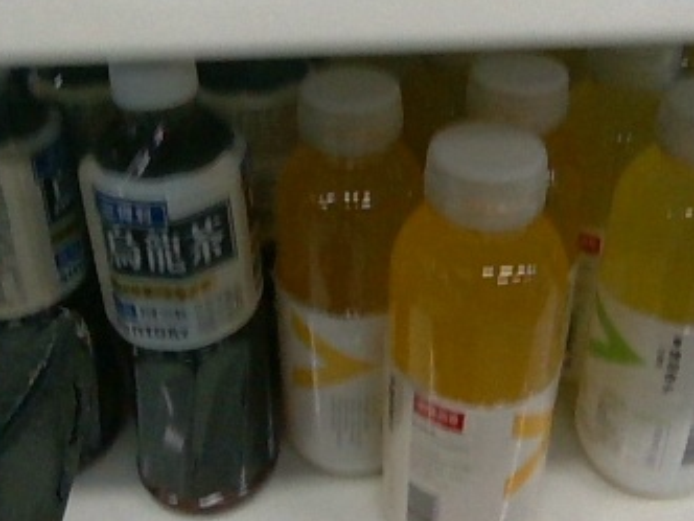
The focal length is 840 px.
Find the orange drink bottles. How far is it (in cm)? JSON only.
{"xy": [481, 335], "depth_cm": 28.5}
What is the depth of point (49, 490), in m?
0.089
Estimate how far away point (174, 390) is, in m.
0.333
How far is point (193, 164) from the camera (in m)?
0.295
